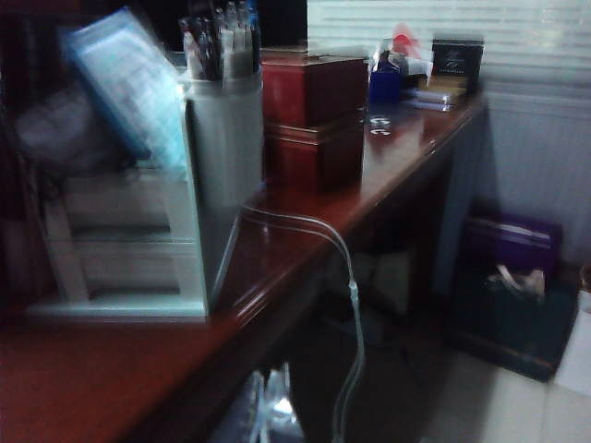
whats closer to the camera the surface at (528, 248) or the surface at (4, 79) surface at (4, 79)
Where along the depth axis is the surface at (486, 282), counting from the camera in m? 1.24
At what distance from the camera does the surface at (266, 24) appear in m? 0.93
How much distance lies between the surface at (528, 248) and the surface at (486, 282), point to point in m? 0.16
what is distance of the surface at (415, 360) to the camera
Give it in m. 1.29
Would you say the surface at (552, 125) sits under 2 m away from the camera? yes
